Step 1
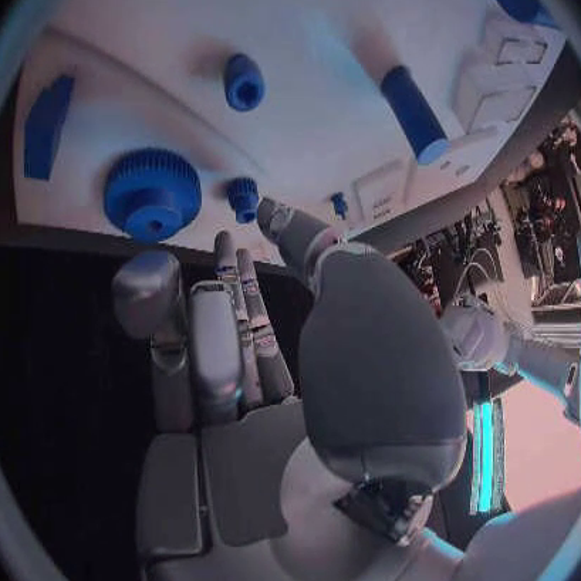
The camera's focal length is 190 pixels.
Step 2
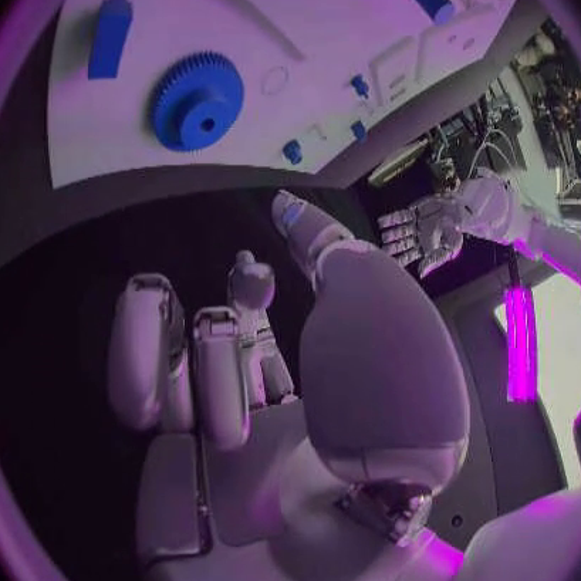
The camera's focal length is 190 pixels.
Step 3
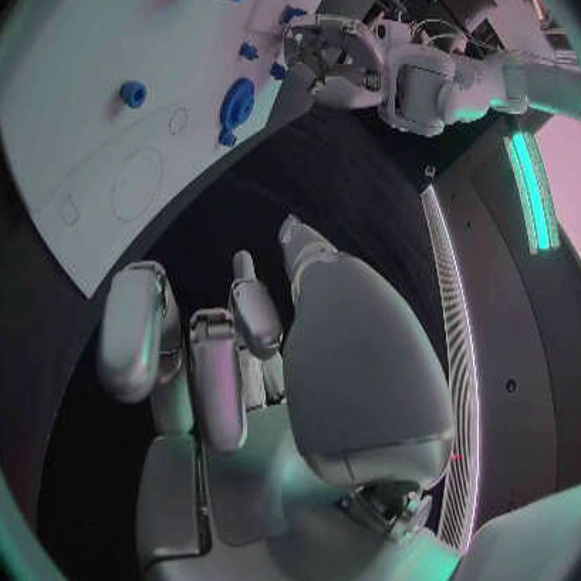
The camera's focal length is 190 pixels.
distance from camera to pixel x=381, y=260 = 1083 millimeters
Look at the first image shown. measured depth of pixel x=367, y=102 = 81 millimeters
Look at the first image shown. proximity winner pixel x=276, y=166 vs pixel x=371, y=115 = pixel x=371, y=115
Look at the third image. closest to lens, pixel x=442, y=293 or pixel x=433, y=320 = pixel x=433, y=320
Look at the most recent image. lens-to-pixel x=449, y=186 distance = 1939 millimeters
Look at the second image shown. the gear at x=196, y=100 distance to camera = 84 millimeters
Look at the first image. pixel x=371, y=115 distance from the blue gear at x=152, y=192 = 131 millimeters
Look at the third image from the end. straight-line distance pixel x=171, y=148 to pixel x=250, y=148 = 45 millimeters
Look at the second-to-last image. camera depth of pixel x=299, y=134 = 208 millimeters
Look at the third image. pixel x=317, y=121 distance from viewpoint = 1333 millimeters
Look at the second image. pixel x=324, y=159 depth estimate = 330 millimeters
